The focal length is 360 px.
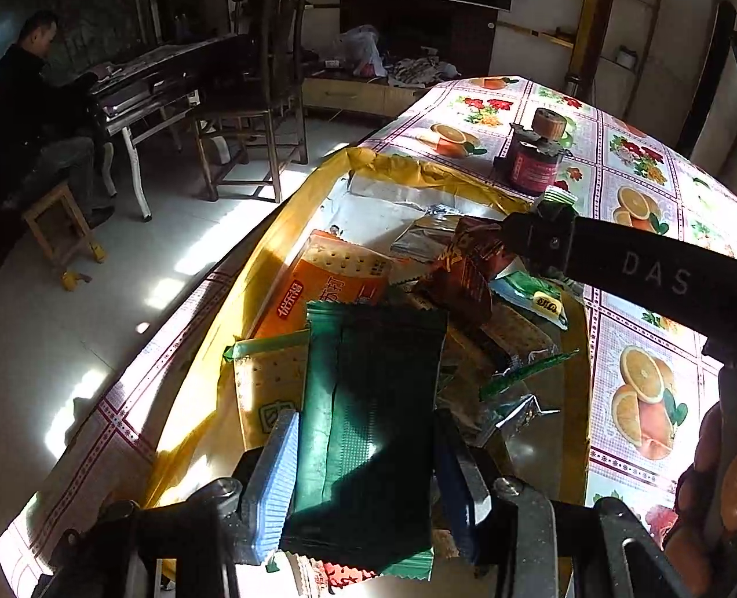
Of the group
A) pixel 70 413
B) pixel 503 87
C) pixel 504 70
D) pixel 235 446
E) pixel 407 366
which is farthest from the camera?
pixel 504 70

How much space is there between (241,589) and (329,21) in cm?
289.8

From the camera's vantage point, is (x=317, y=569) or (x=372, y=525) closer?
(x=372, y=525)

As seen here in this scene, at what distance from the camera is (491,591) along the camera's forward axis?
123mm

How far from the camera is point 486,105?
18.47 inches

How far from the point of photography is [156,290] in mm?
1259

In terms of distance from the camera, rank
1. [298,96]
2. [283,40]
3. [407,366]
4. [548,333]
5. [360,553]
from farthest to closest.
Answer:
[298,96], [283,40], [548,333], [407,366], [360,553]

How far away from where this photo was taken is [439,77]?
1.882 meters

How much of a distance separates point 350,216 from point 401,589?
257 mm

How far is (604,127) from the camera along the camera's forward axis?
0.407 meters

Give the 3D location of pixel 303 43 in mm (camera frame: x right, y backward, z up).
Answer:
(-496, -2219, 2002)

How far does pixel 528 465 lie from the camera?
0.167 metres

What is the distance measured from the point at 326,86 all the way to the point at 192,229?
4.194ft

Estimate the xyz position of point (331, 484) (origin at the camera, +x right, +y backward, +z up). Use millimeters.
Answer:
(-12, -103, -60)

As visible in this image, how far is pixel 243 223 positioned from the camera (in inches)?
59.57

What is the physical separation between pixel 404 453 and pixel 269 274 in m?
0.134

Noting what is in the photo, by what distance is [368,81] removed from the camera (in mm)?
1882

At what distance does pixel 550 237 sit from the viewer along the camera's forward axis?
0.133 m

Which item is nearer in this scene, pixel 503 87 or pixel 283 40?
pixel 503 87

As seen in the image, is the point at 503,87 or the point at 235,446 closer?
the point at 235,446

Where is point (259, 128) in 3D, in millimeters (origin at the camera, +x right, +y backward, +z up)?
(-476, -1401, 765)

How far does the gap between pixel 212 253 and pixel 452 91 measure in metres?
1.199

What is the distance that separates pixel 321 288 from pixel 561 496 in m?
0.178
